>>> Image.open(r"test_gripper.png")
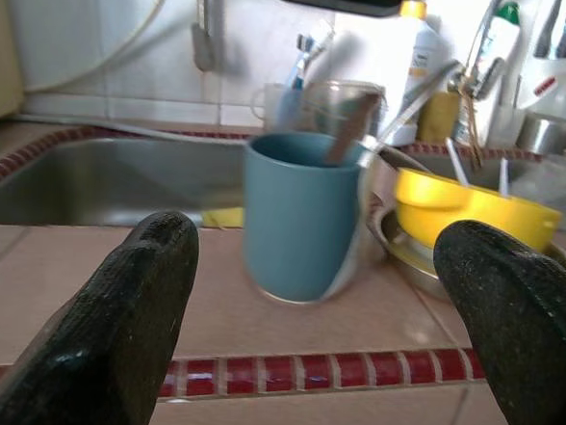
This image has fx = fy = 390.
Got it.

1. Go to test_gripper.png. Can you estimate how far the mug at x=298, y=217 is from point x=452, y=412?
~14 cm
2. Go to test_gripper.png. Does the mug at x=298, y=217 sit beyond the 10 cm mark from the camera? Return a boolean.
True
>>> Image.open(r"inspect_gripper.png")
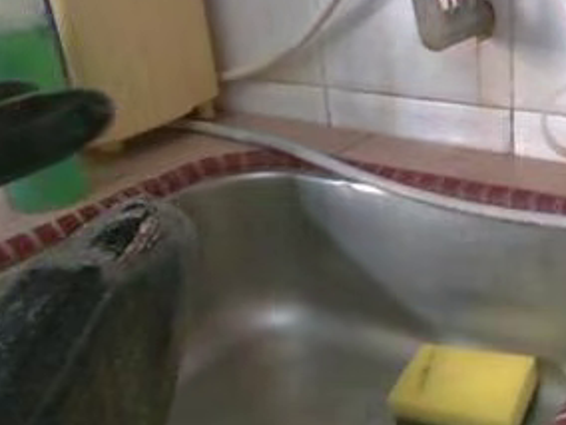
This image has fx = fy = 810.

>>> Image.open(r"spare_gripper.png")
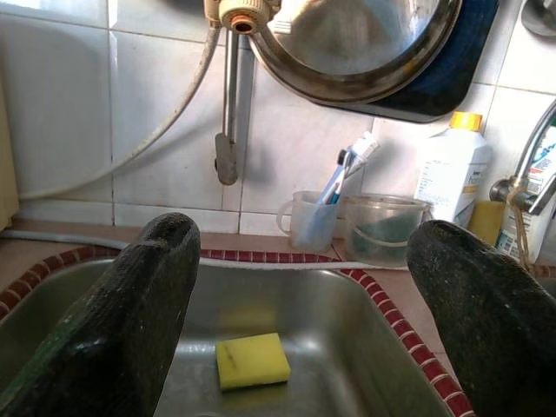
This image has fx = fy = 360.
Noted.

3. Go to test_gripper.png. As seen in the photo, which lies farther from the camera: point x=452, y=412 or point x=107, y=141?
Point x=107, y=141
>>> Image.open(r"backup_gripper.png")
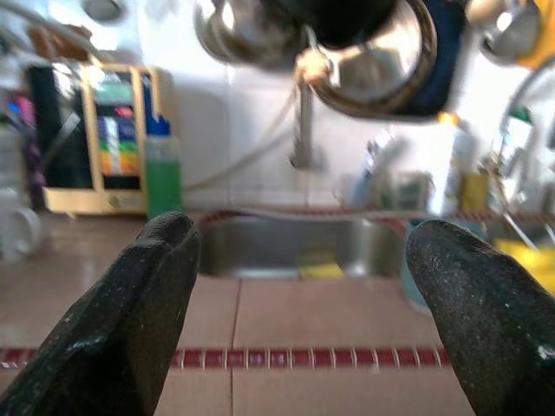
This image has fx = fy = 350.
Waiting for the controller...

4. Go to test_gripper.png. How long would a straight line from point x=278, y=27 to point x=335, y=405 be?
~60 cm
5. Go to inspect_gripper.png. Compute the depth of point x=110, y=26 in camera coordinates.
~68 cm
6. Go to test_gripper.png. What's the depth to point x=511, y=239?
~8 cm
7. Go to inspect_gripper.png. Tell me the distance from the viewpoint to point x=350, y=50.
~70 cm
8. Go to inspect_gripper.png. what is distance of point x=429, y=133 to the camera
~67 cm
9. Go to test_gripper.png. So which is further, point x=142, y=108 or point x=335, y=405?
Point x=142, y=108
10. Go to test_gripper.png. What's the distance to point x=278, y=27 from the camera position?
~64 cm
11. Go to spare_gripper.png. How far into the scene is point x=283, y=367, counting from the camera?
~48 cm
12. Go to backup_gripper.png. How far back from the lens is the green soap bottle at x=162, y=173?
~57 cm
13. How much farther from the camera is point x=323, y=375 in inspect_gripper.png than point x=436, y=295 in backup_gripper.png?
57 cm
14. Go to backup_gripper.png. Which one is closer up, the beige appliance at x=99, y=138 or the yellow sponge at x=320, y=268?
The beige appliance
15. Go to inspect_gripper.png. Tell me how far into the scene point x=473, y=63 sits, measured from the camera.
~62 cm
